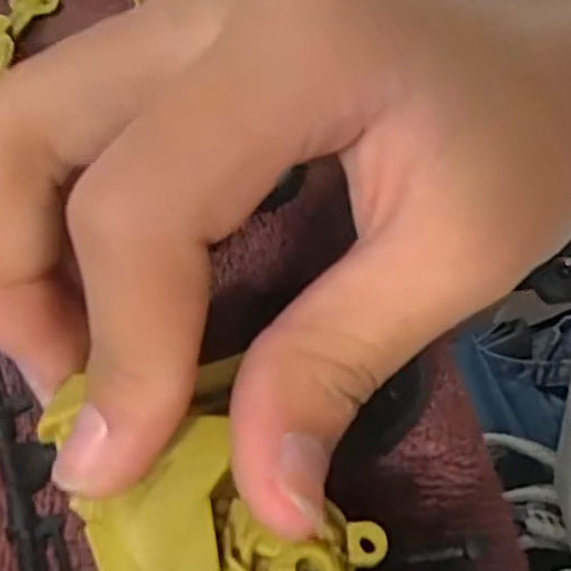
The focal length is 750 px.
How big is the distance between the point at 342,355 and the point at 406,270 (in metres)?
0.016

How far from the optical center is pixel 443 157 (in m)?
0.113

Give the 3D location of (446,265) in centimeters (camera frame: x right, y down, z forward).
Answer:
(2.5, -0.3, 11.3)

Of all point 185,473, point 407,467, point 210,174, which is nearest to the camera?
point 210,174

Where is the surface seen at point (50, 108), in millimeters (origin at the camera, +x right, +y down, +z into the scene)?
(-35, -26, 111)

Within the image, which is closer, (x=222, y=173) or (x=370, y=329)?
(x=222, y=173)

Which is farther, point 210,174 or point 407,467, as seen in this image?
point 407,467

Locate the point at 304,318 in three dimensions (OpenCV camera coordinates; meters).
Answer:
(0.003, 0.005, 0.116)

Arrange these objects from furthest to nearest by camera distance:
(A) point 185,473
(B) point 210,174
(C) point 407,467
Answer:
(C) point 407,467 → (A) point 185,473 → (B) point 210,174

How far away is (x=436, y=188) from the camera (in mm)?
114

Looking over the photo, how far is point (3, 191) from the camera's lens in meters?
0.114

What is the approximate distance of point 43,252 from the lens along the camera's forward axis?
119 millimetres

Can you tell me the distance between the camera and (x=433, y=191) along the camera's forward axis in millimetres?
114

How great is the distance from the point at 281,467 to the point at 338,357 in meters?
0.018

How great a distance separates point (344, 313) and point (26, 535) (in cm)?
5.8

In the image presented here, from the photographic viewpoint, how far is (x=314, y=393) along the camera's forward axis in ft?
0.368

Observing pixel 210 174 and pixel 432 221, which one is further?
pixel 432 221

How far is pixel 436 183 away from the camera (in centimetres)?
11.3

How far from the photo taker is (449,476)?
14.3cm

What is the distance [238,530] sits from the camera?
0.114 m

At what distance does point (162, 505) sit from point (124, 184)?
0.049 meters

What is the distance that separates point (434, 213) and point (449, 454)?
55 mm
